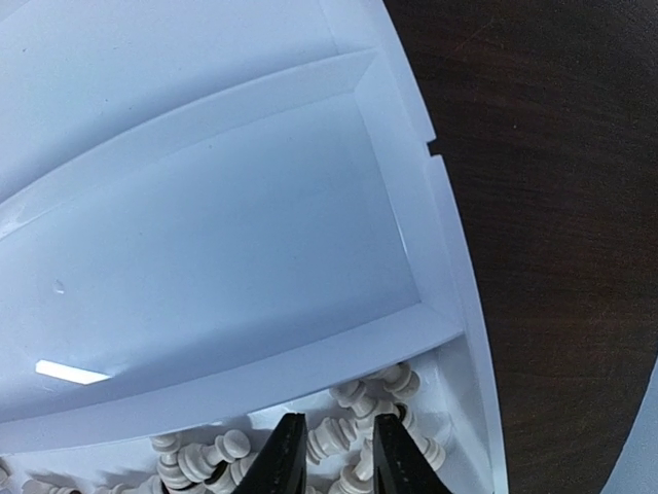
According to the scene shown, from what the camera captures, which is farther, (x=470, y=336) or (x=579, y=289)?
(x=579, y=289)

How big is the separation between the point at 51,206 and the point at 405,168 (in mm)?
126

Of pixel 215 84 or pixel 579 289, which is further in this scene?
pixel 579 289

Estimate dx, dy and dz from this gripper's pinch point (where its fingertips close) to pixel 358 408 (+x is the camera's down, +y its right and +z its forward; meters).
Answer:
(0.003, 0.007, 0.022)

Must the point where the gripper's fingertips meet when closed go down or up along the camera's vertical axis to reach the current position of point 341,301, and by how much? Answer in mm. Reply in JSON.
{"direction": "up", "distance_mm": 35}

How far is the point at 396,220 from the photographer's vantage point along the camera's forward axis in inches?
4.62

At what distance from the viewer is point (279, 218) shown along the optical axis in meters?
0.113

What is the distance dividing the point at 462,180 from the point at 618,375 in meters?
0.163

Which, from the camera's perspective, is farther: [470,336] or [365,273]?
[365,273]

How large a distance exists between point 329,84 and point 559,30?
12.5cm

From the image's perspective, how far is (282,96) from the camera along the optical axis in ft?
0.342

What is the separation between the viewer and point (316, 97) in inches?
4.28

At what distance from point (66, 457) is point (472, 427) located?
0.594 feet

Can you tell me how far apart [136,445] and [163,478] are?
1.9cm

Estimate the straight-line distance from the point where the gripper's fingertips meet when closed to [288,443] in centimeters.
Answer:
2.3

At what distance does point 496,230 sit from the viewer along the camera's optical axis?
0.128 metres

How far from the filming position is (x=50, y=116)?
97 mm

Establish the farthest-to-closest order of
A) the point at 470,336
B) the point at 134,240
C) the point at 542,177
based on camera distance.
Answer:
the point at 542,177
the point at 134,240
the point at 470,336

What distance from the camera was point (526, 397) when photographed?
0.140 meters

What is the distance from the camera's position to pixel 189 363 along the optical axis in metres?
0.115

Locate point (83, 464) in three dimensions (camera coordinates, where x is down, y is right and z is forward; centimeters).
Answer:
(10.4, -11.9, 11.3)

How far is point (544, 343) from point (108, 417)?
0.615 ft

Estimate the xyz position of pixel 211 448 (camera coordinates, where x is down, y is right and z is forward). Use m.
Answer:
(0.081, -0.049, 0.117)

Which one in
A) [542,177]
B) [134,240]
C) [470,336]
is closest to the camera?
[470,336]

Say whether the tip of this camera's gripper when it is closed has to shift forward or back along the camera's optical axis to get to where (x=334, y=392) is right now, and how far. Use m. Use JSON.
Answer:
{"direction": "forward", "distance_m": 0.023}

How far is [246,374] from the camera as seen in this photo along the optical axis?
0.366 ft

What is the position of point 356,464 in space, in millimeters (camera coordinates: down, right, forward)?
(88, 9, 120)
